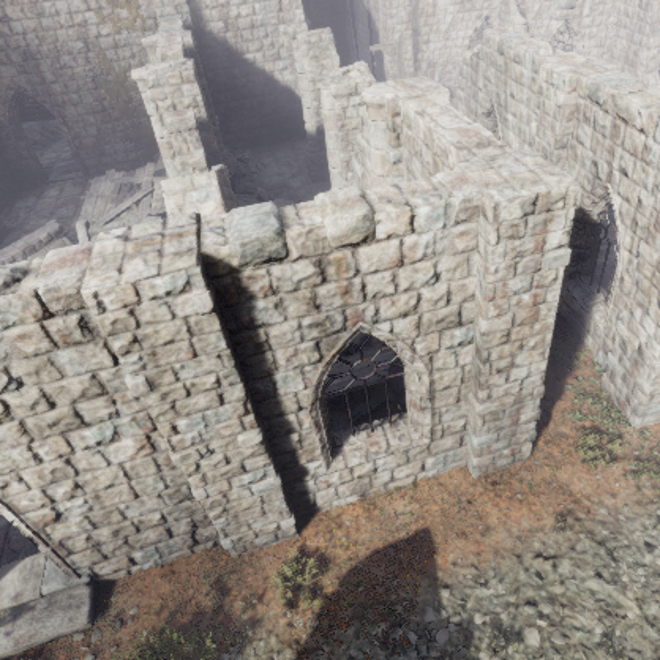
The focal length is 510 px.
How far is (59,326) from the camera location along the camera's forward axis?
6544mm

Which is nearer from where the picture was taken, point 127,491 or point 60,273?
point 60,273

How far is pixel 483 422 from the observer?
30.2 feet

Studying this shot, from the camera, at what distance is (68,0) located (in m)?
20.5

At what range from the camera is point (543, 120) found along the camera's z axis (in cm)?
1171

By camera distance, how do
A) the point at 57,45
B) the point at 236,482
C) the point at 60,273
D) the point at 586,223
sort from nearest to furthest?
the point at 60,273 < the point at 236,482 < the point at 586,223 < the point at 57,45

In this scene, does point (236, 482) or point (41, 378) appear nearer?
point (41, 378)

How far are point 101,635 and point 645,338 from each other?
37.2 ft

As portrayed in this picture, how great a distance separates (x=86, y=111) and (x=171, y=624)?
2162cm

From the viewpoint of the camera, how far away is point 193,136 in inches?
564

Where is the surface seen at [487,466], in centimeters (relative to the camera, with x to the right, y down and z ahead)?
(326, 278, 1021)

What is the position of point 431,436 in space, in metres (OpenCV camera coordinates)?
(2.00, 2.02, 9.65)

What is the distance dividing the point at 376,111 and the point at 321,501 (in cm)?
802

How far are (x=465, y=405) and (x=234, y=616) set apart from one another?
548cm

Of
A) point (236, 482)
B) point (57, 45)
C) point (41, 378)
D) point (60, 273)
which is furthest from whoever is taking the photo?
point (57, 45)

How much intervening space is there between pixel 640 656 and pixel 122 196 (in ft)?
64.2

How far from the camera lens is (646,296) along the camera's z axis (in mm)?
9108

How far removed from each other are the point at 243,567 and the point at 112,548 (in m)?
2.32

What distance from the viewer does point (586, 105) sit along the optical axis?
34.0 feet

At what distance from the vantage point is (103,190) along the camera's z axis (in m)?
19.7

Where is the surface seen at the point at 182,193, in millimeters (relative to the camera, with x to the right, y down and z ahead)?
(-3532, -3373, 12653)

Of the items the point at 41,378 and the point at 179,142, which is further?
the point at 179,142

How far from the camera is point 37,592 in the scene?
387 inches
